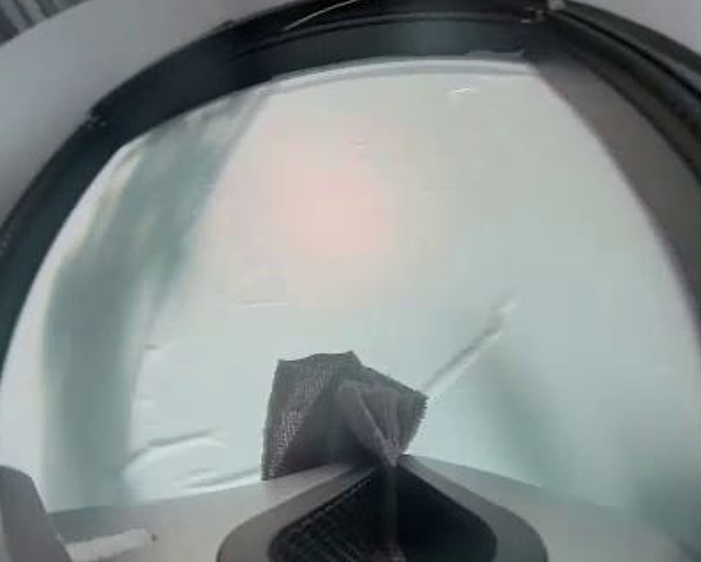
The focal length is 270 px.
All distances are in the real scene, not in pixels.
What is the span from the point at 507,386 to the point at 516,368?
0.01 metres

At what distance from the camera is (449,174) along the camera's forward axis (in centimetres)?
19.0

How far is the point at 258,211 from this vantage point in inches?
8.42

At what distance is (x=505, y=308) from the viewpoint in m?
0.13

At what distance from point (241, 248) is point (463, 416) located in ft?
0.59

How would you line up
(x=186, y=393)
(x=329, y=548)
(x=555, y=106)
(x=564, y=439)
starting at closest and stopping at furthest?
(x=329, y=548) → (x=564, y=439) → (x=186, y=393) → (x=555, y=106)

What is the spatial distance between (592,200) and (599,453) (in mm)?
175

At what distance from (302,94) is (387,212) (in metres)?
0.27

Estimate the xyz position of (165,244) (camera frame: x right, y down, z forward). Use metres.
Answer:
(-0.167, -0.037, 0.227)

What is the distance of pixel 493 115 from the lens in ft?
0.74

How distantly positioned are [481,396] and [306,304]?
0.11 metres

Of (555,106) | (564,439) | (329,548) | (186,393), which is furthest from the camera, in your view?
(555,106)

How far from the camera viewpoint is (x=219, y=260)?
195 millimetres

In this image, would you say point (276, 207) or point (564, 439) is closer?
point (564, 439)

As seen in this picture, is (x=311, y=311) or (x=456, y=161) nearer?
(x=311, y=311)

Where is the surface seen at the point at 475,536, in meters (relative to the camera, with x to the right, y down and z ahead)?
(0.031, 0.067, 0.045)

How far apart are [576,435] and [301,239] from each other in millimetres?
198

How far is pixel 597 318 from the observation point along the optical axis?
0.11m

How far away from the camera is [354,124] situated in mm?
256

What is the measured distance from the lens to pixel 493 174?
0.595ft

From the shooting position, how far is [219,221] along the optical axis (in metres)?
0.22

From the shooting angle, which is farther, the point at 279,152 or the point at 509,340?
the point at 279,152

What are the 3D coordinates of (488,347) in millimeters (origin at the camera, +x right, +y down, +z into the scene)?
(68, 32, 119)
